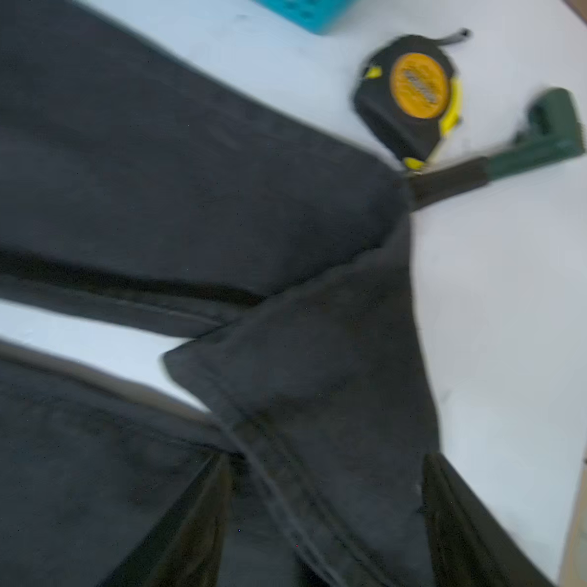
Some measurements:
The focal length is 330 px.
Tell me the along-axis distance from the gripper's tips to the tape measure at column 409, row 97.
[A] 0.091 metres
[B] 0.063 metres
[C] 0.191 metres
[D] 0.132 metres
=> C
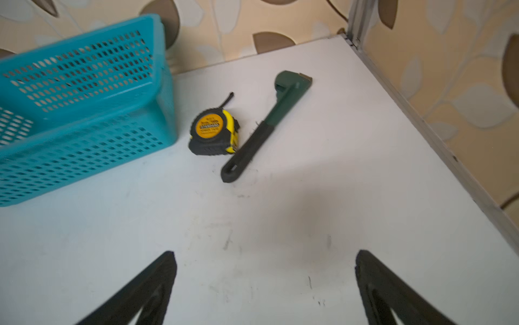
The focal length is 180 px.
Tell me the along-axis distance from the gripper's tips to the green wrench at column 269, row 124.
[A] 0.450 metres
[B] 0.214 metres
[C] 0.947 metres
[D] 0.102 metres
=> B
